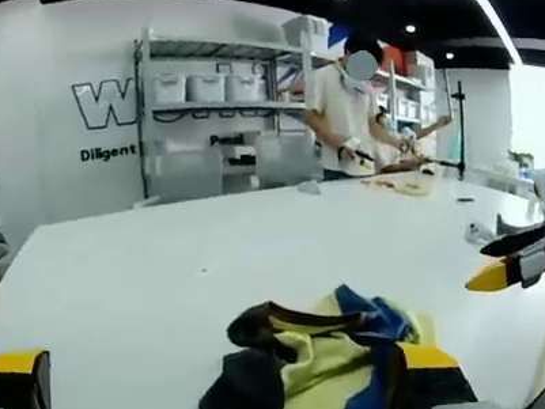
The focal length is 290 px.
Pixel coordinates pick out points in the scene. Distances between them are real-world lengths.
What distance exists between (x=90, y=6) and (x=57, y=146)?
144.2cm

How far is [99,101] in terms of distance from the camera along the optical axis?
7.063 feet

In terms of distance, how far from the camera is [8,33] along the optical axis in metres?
1.396

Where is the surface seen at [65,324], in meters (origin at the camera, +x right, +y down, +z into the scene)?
(-0.322, 0.192, 0.344)

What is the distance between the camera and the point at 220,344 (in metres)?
0.351

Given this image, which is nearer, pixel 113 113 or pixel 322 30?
pixel 113 113

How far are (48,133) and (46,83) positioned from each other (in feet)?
1.562

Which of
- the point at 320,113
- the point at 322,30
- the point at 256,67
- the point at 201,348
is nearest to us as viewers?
the point at 201,348

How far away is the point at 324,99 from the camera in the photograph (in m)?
1.583

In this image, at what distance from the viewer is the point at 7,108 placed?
1579mm

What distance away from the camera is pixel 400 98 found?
11.990 feet

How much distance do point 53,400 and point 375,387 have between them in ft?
1.241

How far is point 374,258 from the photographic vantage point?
617 mm

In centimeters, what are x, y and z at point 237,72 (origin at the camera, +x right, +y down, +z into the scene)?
(-32.9, -142.9, 288.2)

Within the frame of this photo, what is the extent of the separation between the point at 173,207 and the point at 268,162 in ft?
4.707

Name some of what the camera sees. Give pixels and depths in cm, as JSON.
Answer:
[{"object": "white table", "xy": [167, 264], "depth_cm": 58.1}, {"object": "crumpled garment", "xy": [324, 379], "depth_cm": 29.2}]

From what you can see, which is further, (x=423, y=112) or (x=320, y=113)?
(x=423, y=112)

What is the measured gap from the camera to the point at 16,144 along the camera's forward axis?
5.616ft
